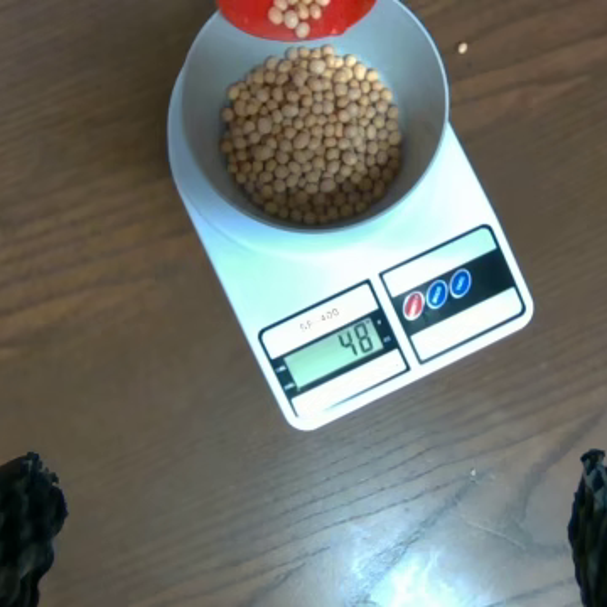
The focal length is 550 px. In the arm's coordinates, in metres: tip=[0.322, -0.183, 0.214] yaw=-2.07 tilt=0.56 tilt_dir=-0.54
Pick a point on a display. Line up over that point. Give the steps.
Display: at (348, 346)
Going straight down, the gripper lands at: (308, 404)
Offset right in the image ≈ 0.021 m
Offset up in the image ≈ 0.032 m
Image right, in the arm's axes = (cos(yaw), sin(yaw)) = (cos(-2.07), sin(-2.07)) = (-0.479, -0.878)
Image up, in the arm's axes = (-sin(yaw), cos(yaw)) = (0.878, -0.479)
Move = offset right × image right + offset up × image up = 0.021 × (-0.479, -0.878) + 0.032 × (0.878, -0.479) = (0.018, -0.034) m
New position = tip + move = (0.322, -0.183) + (0.018, -0.034) = (0.340, -0.217) m
Distance to move = √(0.018² + (-0.034)²) = 0.038 m
Lined up to begin with (within 0.02 m)? 0.038 ≥ 0.02, so no
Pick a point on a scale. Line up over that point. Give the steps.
Scale: at (371, 297)
Going straight down, the gripper lands at: (308, 404)
Offset right in the image ≈ 0.034 m
Offset up in the image ≈ 0.058 m
Image right, in the arm's axes = (cos(yaw), sin(yaw)) = (cos(-2.07), sin(-2.07)) = (-0.479, -0.878)
Image up, in the arm's axes = (-sin(yaw), cos(yaw)) = (0.878, -0.479)
Move = offset right × image right + offset up × image up = 0.034 × (-0.479, -0.878) + 0.058 × (0.878, -0.479) = (0.035, -0.058) m
New position = tip + move = (0.322, -0.183) + (0.035, -0.058) = (0.357, -0.241) m
Distance to move = √(0.035² + (-0.058)²) = 0.068 m
Lined up to begin with (within 0.02 m)? 0.068 ≥ 0.02, so no
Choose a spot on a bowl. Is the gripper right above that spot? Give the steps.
Bowl: at (390, 41)
Going straight down, the gripper lands at: (308, 404)
Offset right in the image ≈ 0.038 m
Offset up in the image ≈ 0.178 m
Image right, in the arm's axes = (cos(yaw), sin(yaw)) = (cos(-2.07), sin(-2.07)) = (-0.479, -0.878)
Image up, in the arm's axes = (-sin(yaw), cos(yaw)) = (0.878, -0.479)
Move = offset right × image right + offset up × image up = 0.038 × (-0.479, -0.878) + 0.178 × (0.878, -0.479) = (0.138, -0.119) m
New position = tip + move = (0.322, -0.183) + (0.138, -0.119) = (0.460, -0.302) m
Distance to move = √(0.138² + (-0.119)²) = 0.182 m
Lined up (within 0.02 m)? 0.182 ≥ 0.02, so no
